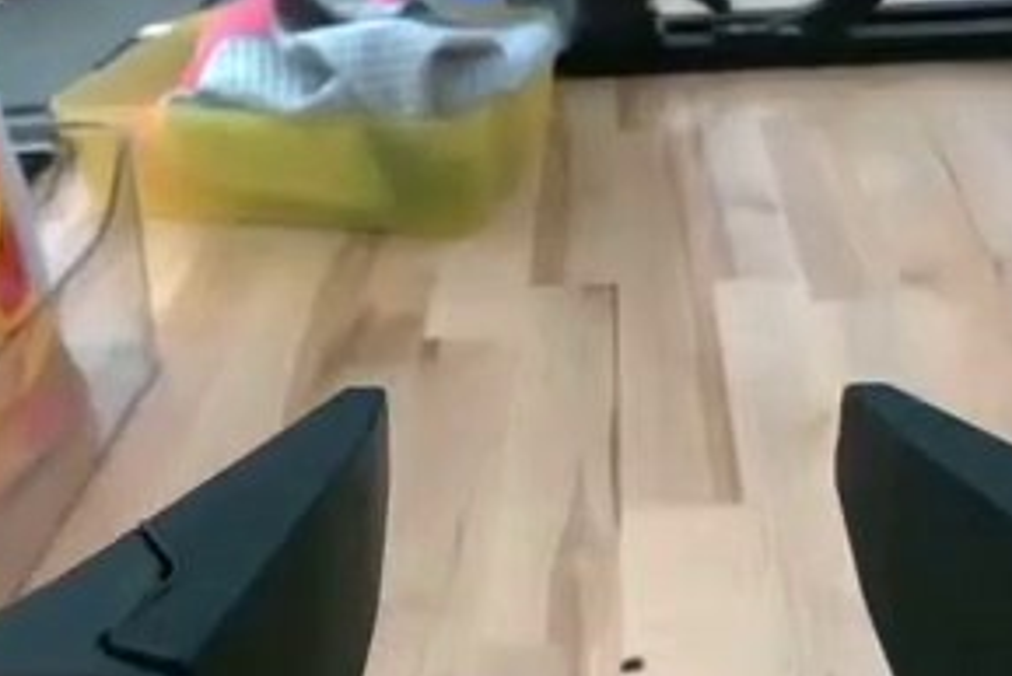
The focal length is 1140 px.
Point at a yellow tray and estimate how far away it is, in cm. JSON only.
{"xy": [386, 173], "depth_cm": 58.3}
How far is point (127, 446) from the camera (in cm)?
45.2
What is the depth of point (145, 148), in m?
0.617
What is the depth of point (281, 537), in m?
0.073
